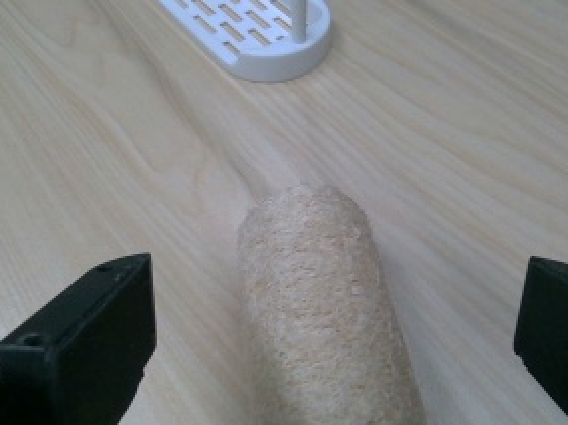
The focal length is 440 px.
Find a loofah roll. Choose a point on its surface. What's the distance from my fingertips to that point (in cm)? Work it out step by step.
Where the fingertips would meet: pixel (325, 275), depth ≈ 11.2 cm
Loofah roll: pixel (329, 333), depth ≈ 11.6 cm
Ahead = object depth - fingertip depth = 11.6 - 11.2 = 0.4 cm
Right of the fingertips ≈ 0.1 cm
Down from the fingertips ≈ 1.6 cm
Total distance = √(ahead² + right² + down²) = √(0.4² + 0.1² + 1.6²) = 1.7 cm
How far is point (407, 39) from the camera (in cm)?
24.9
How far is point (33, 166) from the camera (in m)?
0.207
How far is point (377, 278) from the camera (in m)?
0.133
